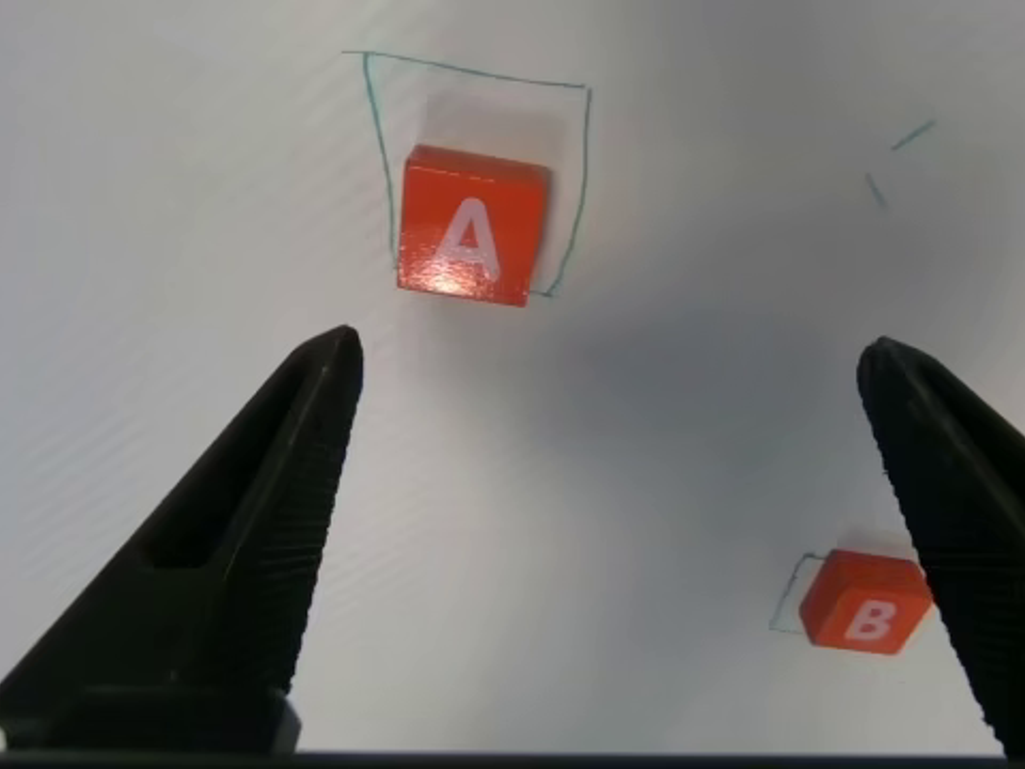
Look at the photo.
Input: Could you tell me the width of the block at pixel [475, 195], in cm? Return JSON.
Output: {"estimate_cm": 3.0}
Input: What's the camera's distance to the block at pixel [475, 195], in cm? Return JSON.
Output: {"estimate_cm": 14.5}
